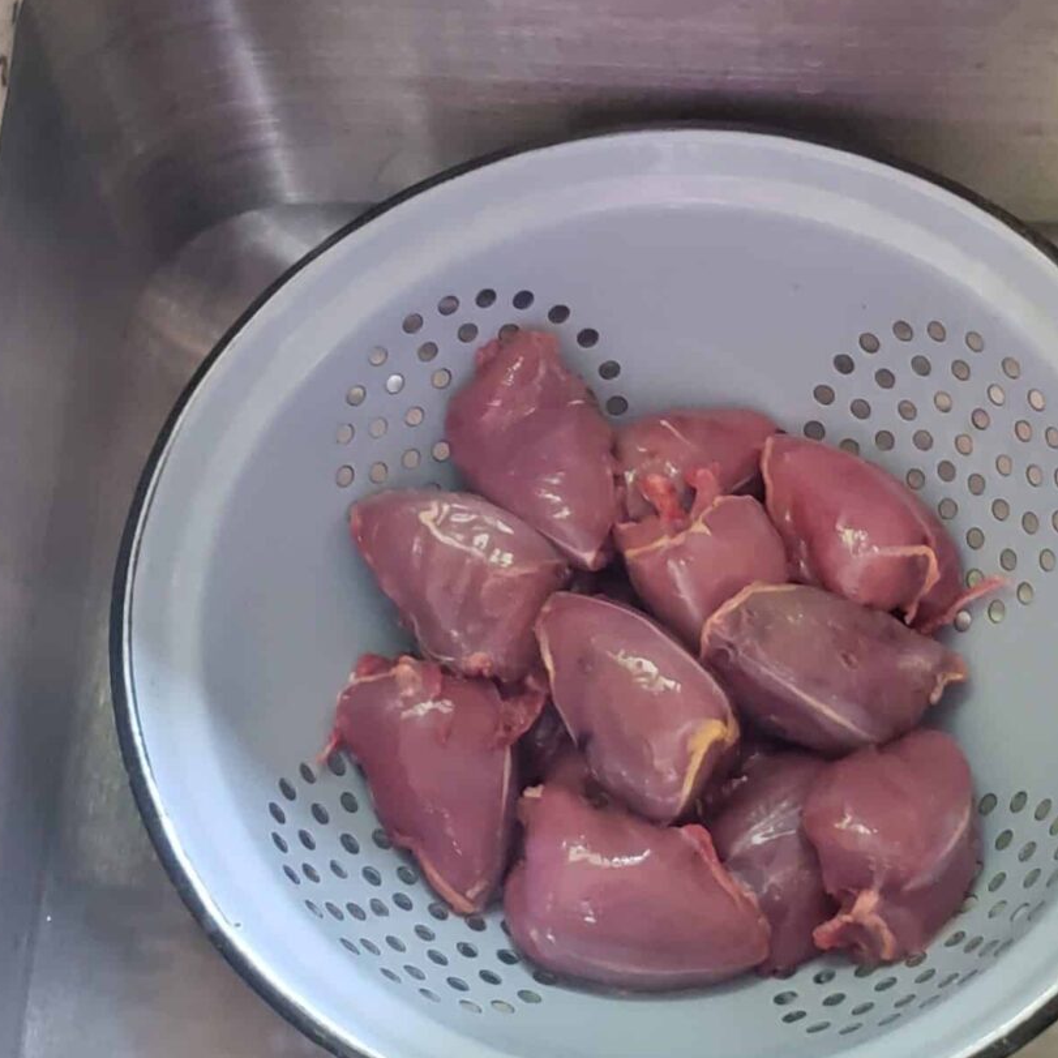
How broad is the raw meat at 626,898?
It measures about 1.5 in.
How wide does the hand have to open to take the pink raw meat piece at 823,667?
1.5 in wide.
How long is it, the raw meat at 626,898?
around 2.4 in
